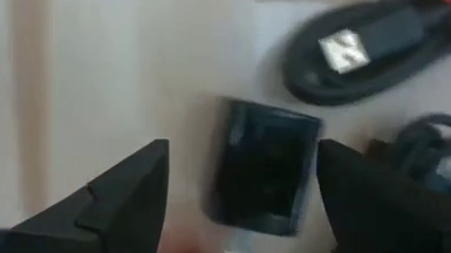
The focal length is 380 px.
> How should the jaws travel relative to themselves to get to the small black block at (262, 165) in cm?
Right 0.8 centimeters, then down 1.8 centimeters, then forward 2.1 centimeters
